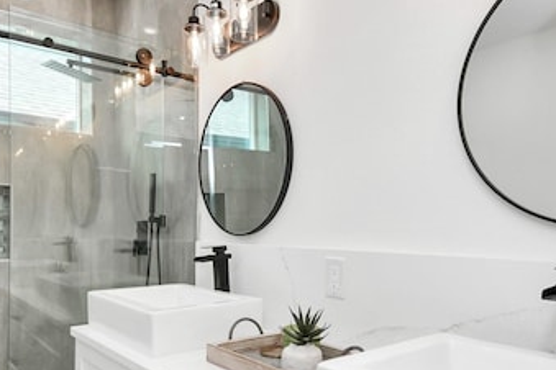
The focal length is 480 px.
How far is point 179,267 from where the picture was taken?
84.1 inches

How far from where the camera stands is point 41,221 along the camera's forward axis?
1.89 meters

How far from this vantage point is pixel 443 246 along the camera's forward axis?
47.0 inches

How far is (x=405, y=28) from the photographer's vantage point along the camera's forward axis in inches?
52.5

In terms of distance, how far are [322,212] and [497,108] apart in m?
0.59

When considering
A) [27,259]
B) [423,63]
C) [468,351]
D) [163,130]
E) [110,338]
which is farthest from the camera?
[163,130]

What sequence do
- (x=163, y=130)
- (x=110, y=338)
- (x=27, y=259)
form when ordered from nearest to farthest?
(x=110, y=338)
(x=27, y=259)
(x=163, y=130)

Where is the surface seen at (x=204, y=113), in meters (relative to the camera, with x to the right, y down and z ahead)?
(-0.33, -0.31, 2.14)

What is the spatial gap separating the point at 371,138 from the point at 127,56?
4.15ft

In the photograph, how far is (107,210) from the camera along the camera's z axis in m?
2.04

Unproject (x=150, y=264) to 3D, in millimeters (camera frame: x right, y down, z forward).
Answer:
(-576, 361, 2124)

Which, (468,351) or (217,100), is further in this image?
(217,100)

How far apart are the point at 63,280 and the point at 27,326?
0.22 meters

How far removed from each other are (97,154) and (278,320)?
105 centimetres

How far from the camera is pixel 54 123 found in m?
1.93

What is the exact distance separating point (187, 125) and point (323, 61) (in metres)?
0.85

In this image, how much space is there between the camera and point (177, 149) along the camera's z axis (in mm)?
2195

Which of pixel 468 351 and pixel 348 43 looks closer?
pixel 468 351

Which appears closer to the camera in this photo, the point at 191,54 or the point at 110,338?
the point at 110,338

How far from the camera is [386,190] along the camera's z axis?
1.34 metres

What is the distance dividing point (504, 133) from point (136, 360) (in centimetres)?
110

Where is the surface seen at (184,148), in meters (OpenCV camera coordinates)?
(-0.42, -0.16, 2.19)

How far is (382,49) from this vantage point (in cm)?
139
